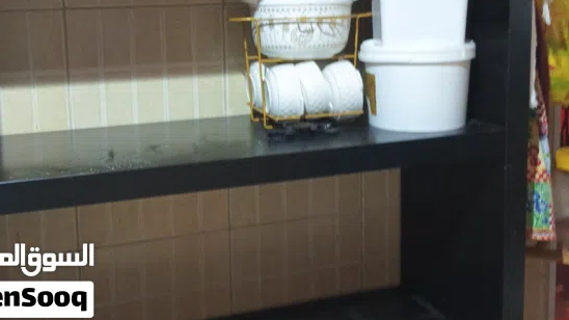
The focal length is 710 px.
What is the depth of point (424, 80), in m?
1.235
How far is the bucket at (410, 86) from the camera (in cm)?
130.9
